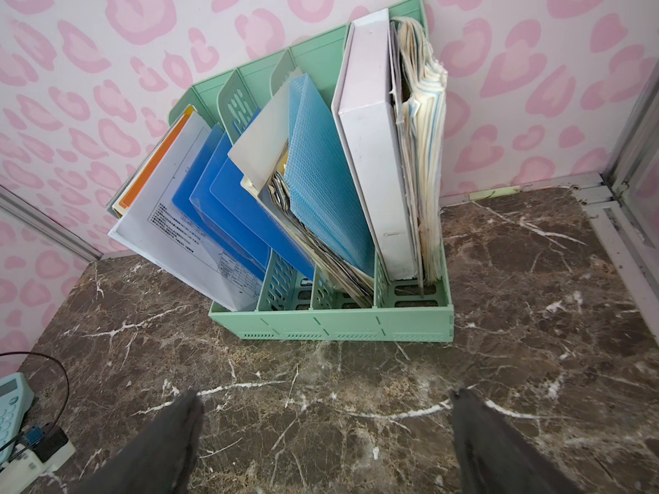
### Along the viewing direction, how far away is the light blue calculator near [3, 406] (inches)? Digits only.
20.6

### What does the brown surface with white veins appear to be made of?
Marble or marble-look material

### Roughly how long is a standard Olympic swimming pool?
50 metres

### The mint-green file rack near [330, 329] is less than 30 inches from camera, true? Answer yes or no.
Yes.

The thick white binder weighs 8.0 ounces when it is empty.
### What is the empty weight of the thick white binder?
The thick white binder weighs 8.0 ounces when empty.

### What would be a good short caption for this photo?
Desktop organiser against a pink heart-patterned wall

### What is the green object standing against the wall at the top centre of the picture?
It is a file rack holding folders and papers.

